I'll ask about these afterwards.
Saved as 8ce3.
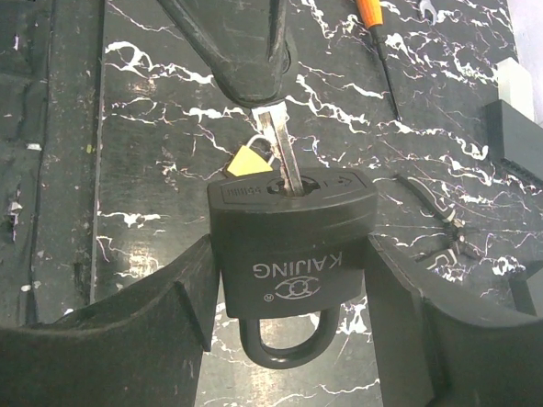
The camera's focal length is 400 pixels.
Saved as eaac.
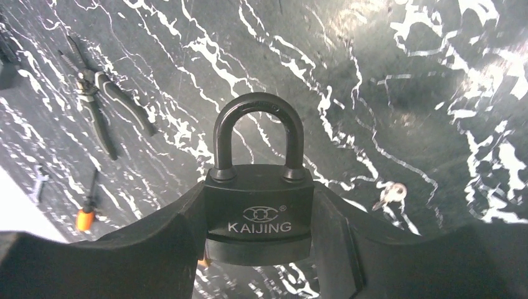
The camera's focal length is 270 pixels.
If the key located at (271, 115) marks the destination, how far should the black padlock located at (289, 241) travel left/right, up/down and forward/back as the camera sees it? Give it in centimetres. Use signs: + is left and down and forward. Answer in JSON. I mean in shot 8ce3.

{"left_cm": 0.6, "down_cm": -3.9, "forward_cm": -0.2}

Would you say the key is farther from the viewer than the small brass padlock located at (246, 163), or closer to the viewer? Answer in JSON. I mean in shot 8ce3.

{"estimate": "closer"}

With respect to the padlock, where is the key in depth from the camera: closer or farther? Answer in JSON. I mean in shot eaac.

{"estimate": "farther"}

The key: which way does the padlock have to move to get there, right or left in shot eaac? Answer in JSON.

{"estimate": "left"}

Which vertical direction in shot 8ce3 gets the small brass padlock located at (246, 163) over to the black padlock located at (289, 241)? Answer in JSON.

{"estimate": "down"}

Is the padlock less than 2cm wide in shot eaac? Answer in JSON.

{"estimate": false}

